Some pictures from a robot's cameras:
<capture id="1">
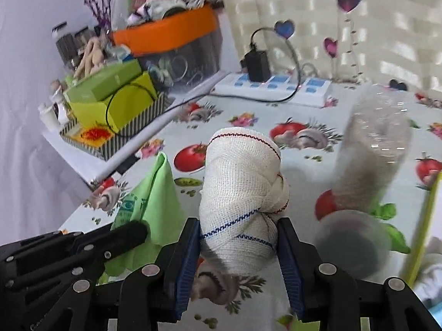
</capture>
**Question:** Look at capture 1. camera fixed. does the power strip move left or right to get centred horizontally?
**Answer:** left

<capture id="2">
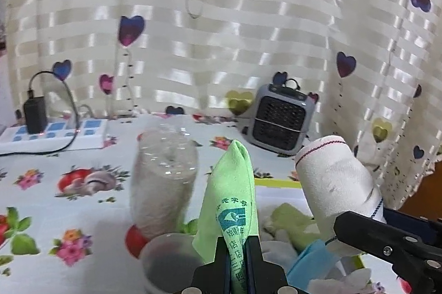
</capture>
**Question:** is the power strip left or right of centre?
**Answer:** left

